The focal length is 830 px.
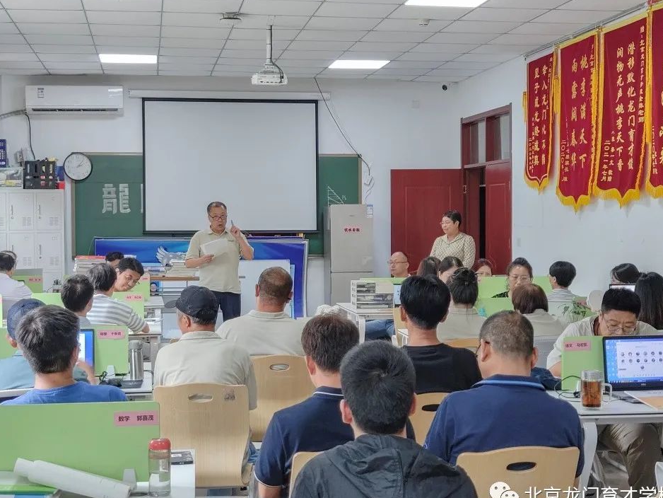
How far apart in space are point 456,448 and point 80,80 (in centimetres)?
928

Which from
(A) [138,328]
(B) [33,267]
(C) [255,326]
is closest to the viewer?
(C) [255,326]

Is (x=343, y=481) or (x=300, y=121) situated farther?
(x=300, y=121)

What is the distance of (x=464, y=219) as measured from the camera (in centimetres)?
1109

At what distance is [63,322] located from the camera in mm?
2675

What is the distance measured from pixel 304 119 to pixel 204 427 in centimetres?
810

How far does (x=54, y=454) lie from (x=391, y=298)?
4.99 metres

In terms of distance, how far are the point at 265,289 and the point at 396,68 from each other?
622 centimetres

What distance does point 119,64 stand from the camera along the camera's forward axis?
9.63m

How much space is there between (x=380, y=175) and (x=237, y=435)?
8.23 metres

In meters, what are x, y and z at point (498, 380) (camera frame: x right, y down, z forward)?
(0.52, 0.40, 2.58)

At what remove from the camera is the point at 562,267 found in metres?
6.46

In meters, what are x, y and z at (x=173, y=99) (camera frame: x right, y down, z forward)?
(-2.05, -1.94, 10.79)

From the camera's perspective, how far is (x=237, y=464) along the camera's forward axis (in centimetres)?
339

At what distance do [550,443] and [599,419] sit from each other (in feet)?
3.84

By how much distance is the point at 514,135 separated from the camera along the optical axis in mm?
9381

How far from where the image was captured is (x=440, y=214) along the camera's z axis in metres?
11.2

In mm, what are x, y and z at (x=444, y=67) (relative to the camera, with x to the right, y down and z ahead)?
(1344, -2163, 9944)

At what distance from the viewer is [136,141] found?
1078cm

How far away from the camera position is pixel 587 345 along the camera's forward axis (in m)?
3.95

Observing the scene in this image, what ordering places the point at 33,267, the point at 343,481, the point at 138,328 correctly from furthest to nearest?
the point at 33,267 → the point at 138,328 → the point at 343,481

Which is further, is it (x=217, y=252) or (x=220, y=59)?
(x=220, y=59)

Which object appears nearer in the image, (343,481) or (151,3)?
(343,481)
